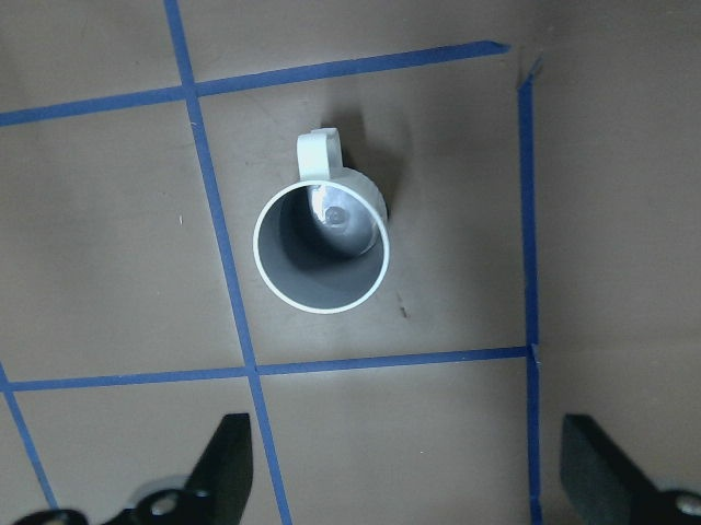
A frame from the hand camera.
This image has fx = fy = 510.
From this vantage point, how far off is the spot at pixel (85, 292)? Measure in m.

0.439 metres

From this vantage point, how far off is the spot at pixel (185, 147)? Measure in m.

0.390 metres

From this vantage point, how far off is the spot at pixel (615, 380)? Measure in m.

0.428 metres

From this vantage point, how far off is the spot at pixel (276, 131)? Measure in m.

0.381 metres

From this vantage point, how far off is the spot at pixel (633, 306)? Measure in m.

0.405 metres

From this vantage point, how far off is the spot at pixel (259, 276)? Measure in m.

0.422 metres

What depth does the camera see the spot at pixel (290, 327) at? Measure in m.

0.436 metres

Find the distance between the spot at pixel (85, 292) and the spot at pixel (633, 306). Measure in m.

0.454 metres

